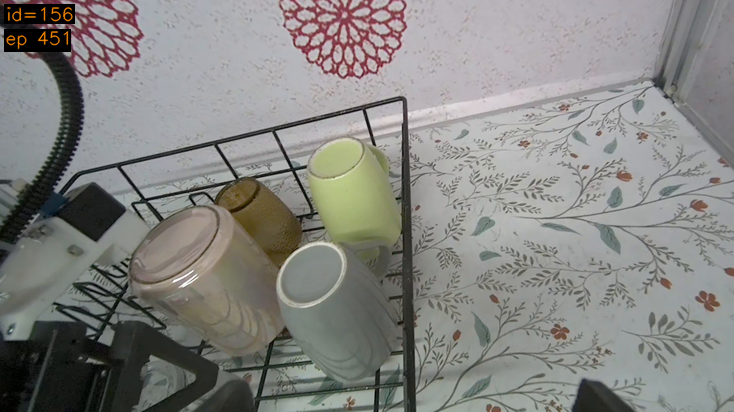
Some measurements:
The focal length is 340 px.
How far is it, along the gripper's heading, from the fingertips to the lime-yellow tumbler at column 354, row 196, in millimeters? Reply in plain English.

About 221 millimeters along the axis.

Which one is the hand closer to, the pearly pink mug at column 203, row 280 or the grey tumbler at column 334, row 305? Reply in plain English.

closer: the grey tumbler

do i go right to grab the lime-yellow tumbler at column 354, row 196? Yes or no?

no

